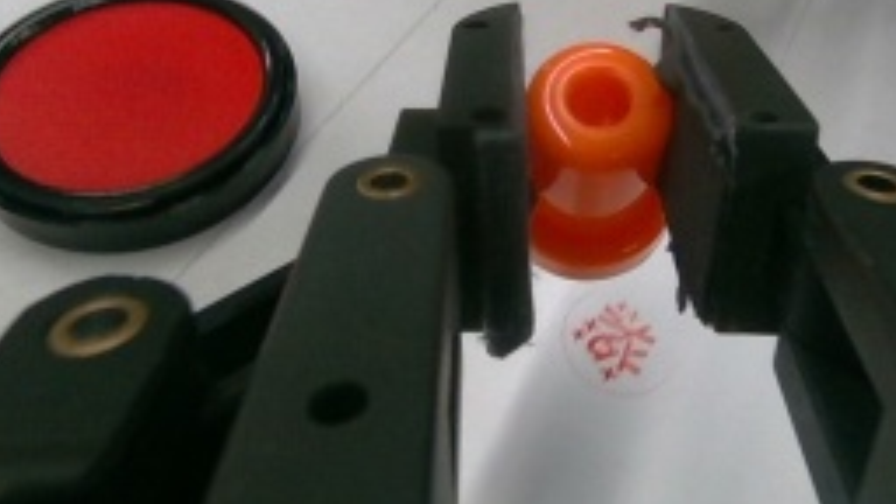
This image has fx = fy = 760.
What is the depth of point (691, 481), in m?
0.14
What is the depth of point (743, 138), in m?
0.08
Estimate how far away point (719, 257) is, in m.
0.08
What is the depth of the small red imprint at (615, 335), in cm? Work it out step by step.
Real size ≈ 1.4 cm
Opposite edges: (600, 315), (642, 371)
Size in the image = √((642 - 600)² + (371 - 315)²) = 70 px
Depth = focal length · real size / size in the image = 760 · 1.4 / 70 = 15.2 cm
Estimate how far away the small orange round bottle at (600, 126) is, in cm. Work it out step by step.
Real size ≈ 3.1 cm
Opposite edges: (600, 43), (600, 274)
Size in the image = 274 - 43 = 231 px
Depth = focal length · real size / size in the image = 760 · 3.1 / 231 = 10.2 cm
